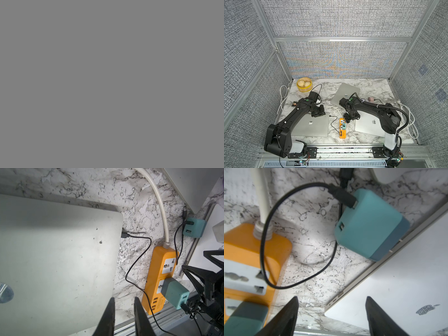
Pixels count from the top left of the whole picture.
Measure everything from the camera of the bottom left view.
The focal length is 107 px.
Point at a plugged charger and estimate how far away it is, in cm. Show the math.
Pixel: (174, 292)
Edge pixels: (167, 300), (181, 284)
Span in pixels = sqrt((181 - 167)^2 + (300 - 284)^2) = 21 px
Real span: about 4.4 cm
Depth = focal length * real span / span in pixels = 107 * 4.4 / 21 = 22.4 cm
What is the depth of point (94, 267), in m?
0.169
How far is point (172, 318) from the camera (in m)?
0.387
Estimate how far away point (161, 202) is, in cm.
19.8
